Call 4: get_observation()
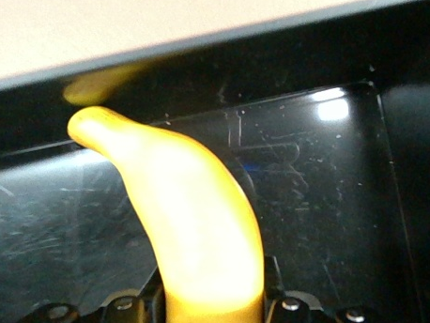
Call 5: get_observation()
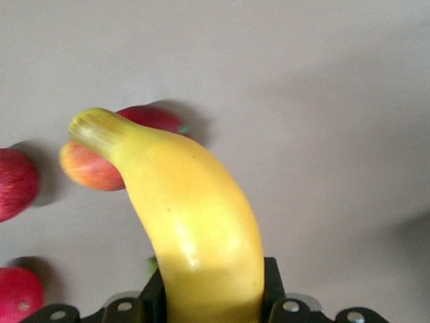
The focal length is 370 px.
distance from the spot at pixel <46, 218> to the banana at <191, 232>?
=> 0.338 m
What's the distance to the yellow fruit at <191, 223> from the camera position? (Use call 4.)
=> 0.118 m
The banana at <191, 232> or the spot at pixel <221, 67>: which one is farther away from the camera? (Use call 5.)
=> the spot at pixel <221, 67>
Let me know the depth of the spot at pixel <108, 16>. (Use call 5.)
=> 0.338 m
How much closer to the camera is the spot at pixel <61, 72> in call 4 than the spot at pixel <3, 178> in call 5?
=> 0.225 m
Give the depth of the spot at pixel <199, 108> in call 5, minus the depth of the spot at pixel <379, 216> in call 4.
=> 0.142 m
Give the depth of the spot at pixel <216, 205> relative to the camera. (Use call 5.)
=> 0.121 m
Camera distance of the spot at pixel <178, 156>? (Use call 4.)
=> 0.122 m
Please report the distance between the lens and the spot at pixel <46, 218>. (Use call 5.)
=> 0.405 m
